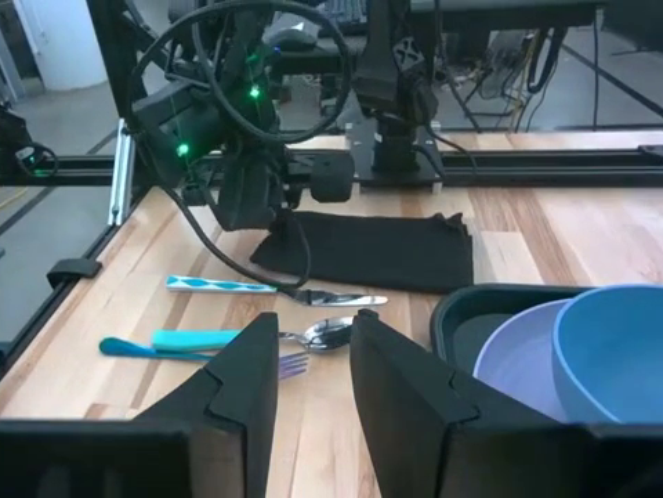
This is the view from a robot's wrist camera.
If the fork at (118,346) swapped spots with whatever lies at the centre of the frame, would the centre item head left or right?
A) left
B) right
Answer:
A
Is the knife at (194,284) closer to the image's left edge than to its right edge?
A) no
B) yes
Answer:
B
